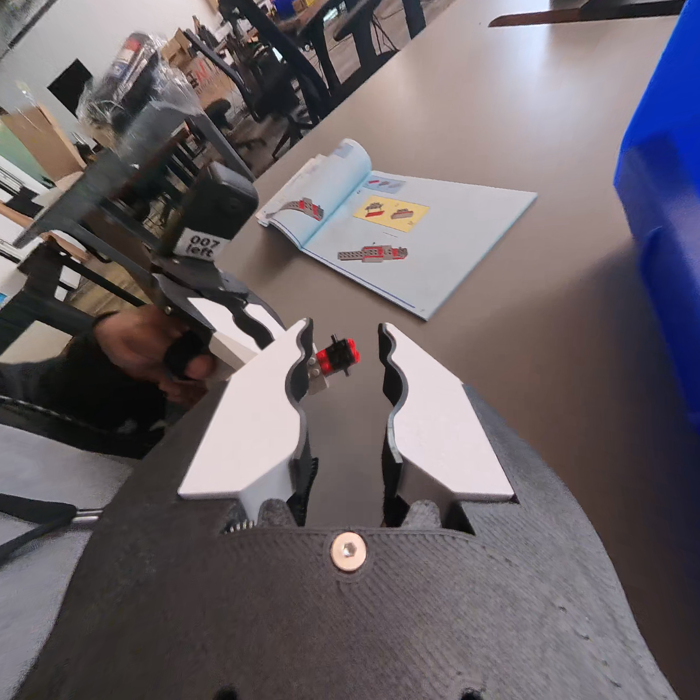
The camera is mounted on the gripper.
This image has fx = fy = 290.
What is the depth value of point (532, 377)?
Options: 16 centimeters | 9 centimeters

16 centimeters

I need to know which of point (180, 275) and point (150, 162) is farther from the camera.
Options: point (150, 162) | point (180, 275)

point (150, 162)

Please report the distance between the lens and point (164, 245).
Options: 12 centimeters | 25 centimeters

25 centimeters

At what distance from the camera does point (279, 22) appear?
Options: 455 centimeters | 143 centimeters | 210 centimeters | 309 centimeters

210 centimeters

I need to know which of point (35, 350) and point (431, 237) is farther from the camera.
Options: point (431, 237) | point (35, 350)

point (35, 350)

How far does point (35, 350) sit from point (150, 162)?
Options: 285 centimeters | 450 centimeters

285 centimeters

